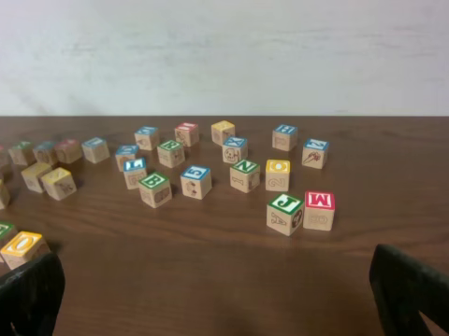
1. As seen in the frame, on which horizontal side of the yellow block at 21,244 are the fingertips?
right
2. In the camera image, which side of the hand is the small wooden cube at 284,206 on: right or left?
right
3. Hey, can you tell whether the yellow-faced cube at 279,166 is left or right of the gripper in this picture?
right
4. Which way does the yellow-faced cube at 279,166 have to go in the picture to reach the yellow block at 21,244? Up or down?
down
